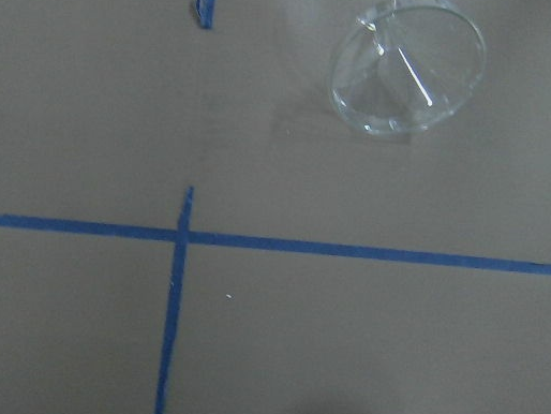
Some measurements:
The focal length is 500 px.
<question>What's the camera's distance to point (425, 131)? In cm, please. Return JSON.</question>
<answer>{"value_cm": 43.6}</answer>
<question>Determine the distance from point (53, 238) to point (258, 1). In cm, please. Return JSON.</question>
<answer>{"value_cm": 25.6}</answer>
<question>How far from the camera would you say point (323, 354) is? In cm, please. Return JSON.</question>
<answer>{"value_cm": 38.5}</answer>
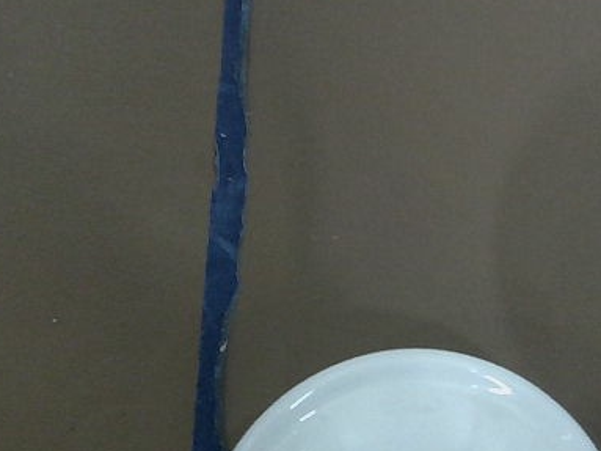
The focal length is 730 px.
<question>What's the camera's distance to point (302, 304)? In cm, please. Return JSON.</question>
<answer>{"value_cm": 20.4}</answer>
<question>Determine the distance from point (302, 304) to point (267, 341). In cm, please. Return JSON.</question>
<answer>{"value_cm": 1.4}</answer>
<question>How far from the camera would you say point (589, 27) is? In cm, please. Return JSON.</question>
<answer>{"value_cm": 20.2}</answer>
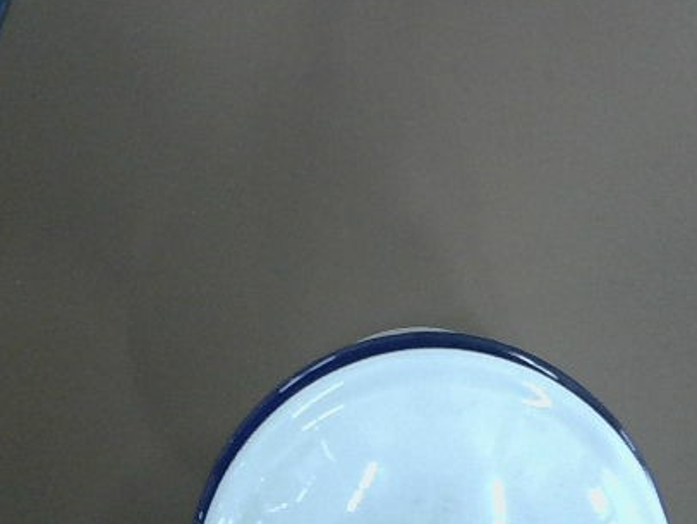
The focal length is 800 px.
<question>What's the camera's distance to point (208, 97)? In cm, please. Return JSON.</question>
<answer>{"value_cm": 28.9}</answer>
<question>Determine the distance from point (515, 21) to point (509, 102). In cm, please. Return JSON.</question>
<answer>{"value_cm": 3.0}</answer>
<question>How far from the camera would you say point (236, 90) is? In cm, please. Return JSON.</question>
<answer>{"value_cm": 28.8}</answer>
